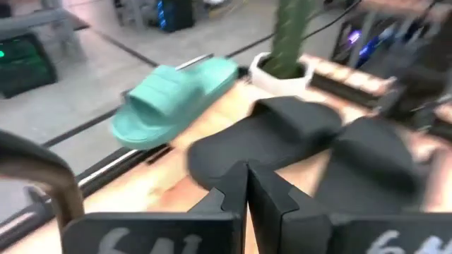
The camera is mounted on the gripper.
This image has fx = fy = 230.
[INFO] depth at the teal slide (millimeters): 316
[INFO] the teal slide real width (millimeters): 98
